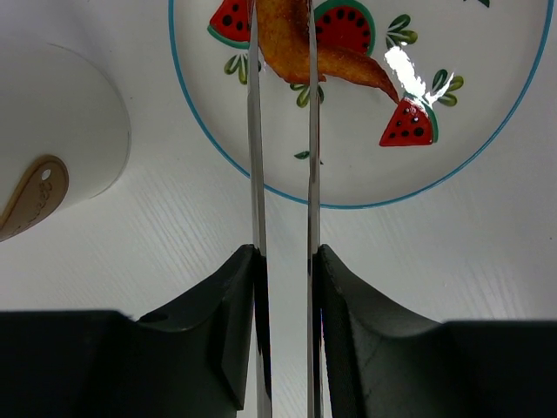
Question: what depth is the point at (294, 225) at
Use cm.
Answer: 24.3 centimeters

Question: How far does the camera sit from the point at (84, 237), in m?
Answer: 0.257 meters

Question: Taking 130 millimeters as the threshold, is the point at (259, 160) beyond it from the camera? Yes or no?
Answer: yes

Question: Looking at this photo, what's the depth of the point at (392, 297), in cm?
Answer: 25.6 centimeters

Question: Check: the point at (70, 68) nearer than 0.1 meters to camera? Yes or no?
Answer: no

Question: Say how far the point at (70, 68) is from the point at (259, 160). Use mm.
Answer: 120 millimeters

